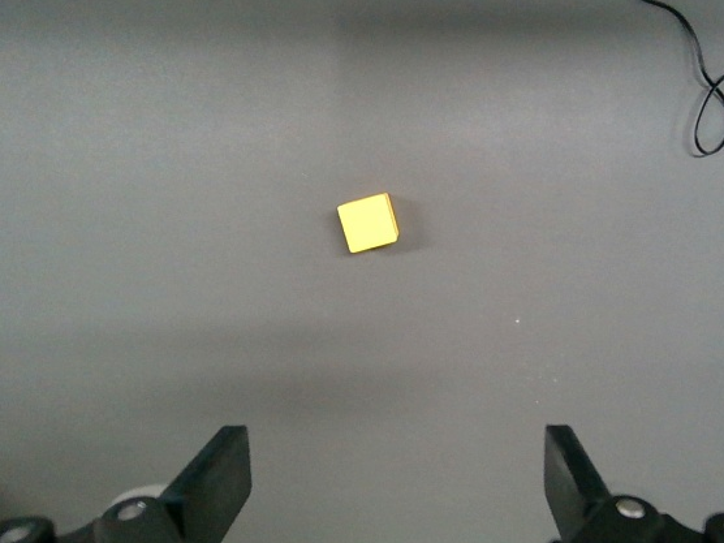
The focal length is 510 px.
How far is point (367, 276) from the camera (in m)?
0.576
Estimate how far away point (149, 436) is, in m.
0.609
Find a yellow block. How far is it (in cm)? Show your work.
Pixel: (369, 223)
Endpoints: (344, 230), (393, 216)
Span in pixels = √((393 − 344)² + (230 − 216)²) = 51 px
Real span ≈ 5.2 cm
Distance = focal length × real span ÷ span in pixels = 510 × 5.2 ÷ 51 = 52.0 cm
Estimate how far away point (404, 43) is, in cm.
53.4
